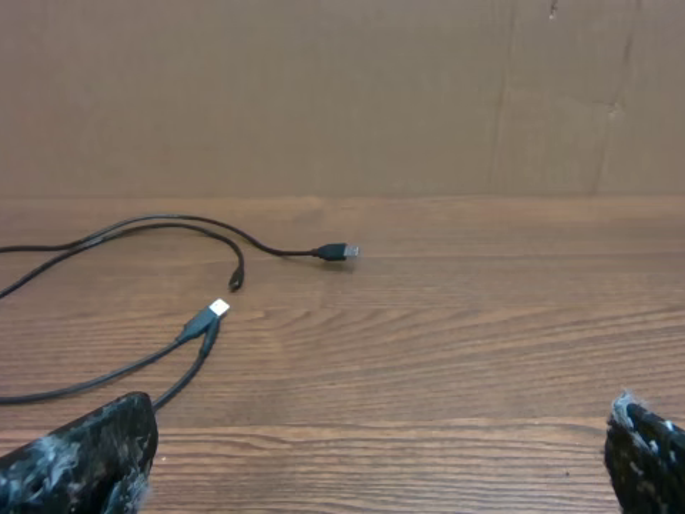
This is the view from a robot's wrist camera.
(1) Depth of the spot at pixel column 567, row 117 from the viewer?
[1] 56.0 centimeters [2] 26.6 centimeters [3] 117.7 centimeters [4] 247.5 centimeters
Solution: [1]
(2) What's the 3D distance the brown cardboard wall at column 387, row 86 to the spot at pixel column 517, row 177?
[1] 21.0 centimeters [2] 6.0 centimeters [3] 11.2 centimeters [4] 39.4 centimeters
Solution: [1]
(3) how far between the spot at pixel column 684, row 29 and the spot at pixel column 358, row 453
[1] 12.5 centimeters [2] 27.2 centimeters [3] 5.7 centimeters [4] 59.2 centimeters
Solution: [4]
(4) Need the closer of the brown cardboard wall at column 387, row 86 and the spot at pixel column 358, row 453 to the camera.
[1] the brown cardboard wall at column 387, row 86 [2] the spot at pixel column 358, row 453
Solution: [2]
(5) For the spot at pixel column 304, row 207 and the spot at pixel column 608, row 349, how much farther from the camera is the first?
[1] 48.7 centimeters [2] 177.2 centimeters [3] 25.5 centimeters [4] 92.9 centimeters
Solution: [3]
(6) The spot at pixel column 587, row 450 or the spot at pixel column 684, row 29: which one is nearer the camera?
[1] the spot at pixel column 587, row 450 [2] the spot at pixel column 684, row 29
Solution: [1]
(7) Distance from the spot at pixel column 608, row 349 to the spot at pixel column 587, row 450?
[1] 6.1 centimeters [2] 2.1 centimeters [3] 3.6 centimeters [4] 10.5 centimeters
Solution: [4]
(8) please estimate depth for the spot at pixel column 517, row 177
[1] 152.2 centimeters [2] 60.1 centimeters [3] 95.6 centimeters [4] 37.8 centimeters
Solution: [2]
